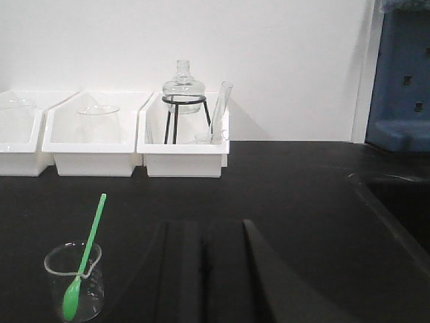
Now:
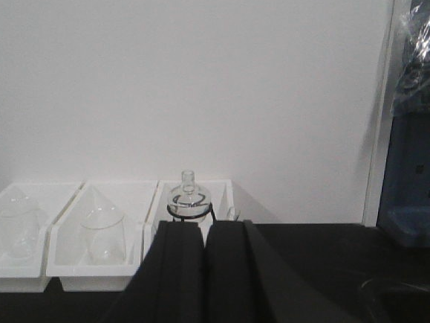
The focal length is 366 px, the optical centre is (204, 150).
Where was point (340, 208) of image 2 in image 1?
[330, 124]
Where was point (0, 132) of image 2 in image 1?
out of view
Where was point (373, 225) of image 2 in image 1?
[362, 142]
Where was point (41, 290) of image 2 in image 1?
[36, 174]
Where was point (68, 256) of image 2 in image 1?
[64, 139]
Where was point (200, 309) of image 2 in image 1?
on the gripper
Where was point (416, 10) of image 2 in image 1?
out of view
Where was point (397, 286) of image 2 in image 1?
[384, 176]
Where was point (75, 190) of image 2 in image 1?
[71, 95]
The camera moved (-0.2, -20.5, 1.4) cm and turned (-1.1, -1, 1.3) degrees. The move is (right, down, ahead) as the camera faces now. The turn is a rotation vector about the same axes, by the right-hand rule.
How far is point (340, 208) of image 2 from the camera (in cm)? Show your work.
In image 1: (330, 124)
Lens distortion: small
With the camera's turn undone = (330, 124) rotated by (1.1, 1, -1.3) degrees = (337, 114)
Parallax in y = 114 - 208 = -94 px
Pixels from centre = 114 - 150 = -36 px
Depth = (focal length × move down - pixels from centre × move ahead) / parallax = (366 × (-20.5) - (-36) × 1.4) / (-94) = (-7503 - (-50.4)) / (-94) = -7452.6 / (-94) = 79.3 cm
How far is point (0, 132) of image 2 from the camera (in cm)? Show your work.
In image 1: out of view, so can't triangulate
Estimated depth ≈ 75.1 cm
